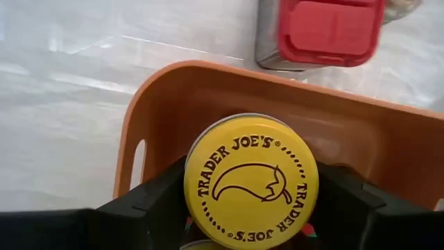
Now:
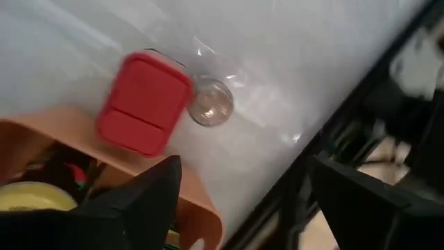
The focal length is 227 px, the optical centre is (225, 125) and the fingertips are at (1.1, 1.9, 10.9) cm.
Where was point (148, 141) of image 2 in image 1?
[354, 34]
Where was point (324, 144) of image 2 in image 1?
out of view
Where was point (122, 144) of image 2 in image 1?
[322, 52]
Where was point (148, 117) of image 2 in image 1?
out of view
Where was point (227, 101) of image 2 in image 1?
out of view
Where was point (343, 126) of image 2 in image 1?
out of view
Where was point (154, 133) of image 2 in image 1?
[361, 17]
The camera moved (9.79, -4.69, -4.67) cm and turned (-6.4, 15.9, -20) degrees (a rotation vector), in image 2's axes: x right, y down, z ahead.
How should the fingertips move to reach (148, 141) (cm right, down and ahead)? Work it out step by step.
In image 1: (354, 34)
Lens distortion: small
Corrected for the turn = (354, 34) rotated by (6.4, -15.9, 20) degrees = (309, 53)
Shift in x = 309 - 148 = 161 px
Pixels from centre = 309 - 225 = 84 px
Depth = (focal length * move right - pixels from centre * move ahead) / shift = (227 * 9.79 - 84 * (-4.67)) / 161 = (2222.33 - (-392.28)) / 161 = 2614.61 / 161 = 16.2 cm
Right of the camera = (x - centre x) * depth / focal length = (148 - 225) * 16.2 / 227 = -5.5 cm
Down from the camera = (y - centre y) * depth / focal length = (141 - 125) * 16.2 / 227 = 1.1 cm
Offset = (right, down, depth) - fingertips = (-5.5, 1.1, 16.2) - (1.1, 1.9, 10.9) = (-6.6, -0.8, 5.3) cm
Between the fingers? no
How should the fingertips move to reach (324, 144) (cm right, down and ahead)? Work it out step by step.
In image 1: out of view, so can't triangulate
Depth ~ 27.1 cm
Right of the camera = (x - centre x) * depth / focal length = (324 - 225) * 27.1 / 227 = 11.8 cm
Down from the camera = (y - centre y) * depth / focal length = (144 - 125) * 27.1 / 227 = 2.3 cm
Offset = (right, down, depth) - fingertips = (11.8, 2.3, 27.1) - (1.1, 1.9, 10.9) = (10.7, 0.4, 16.2) cm
Between the fingers? no
